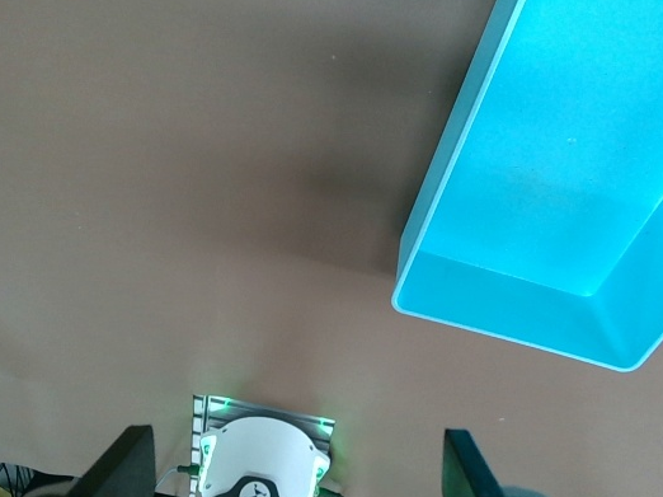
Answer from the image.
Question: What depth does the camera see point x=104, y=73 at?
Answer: 0.448 m.

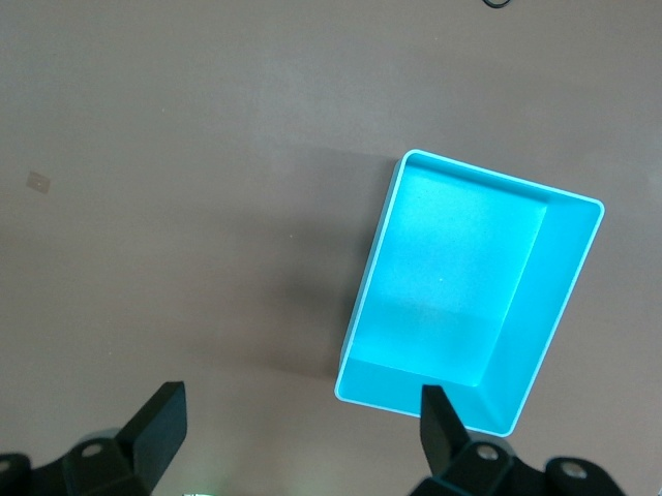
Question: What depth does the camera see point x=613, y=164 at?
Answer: 0.538 m.

